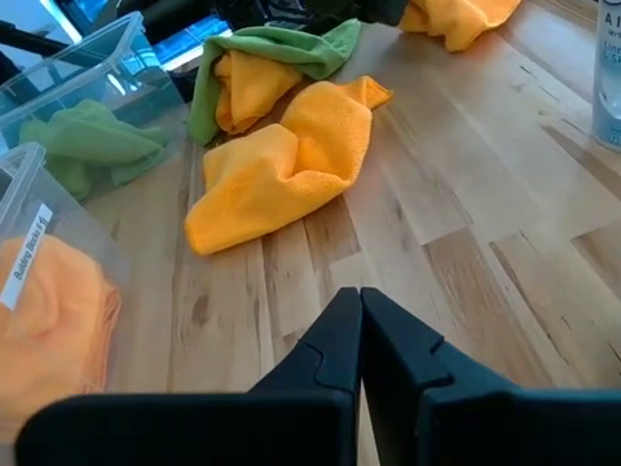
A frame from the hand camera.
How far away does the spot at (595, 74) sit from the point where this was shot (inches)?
approximately 11.2 in
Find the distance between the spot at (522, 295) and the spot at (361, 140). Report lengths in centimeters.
approximately 20.3 cm
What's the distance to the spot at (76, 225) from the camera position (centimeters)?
approximately 39.9 cm
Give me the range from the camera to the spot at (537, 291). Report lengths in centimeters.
approximately 26.2 cm
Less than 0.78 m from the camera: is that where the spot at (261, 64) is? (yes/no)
yes
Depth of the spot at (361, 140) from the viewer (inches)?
approximately 15.6 in
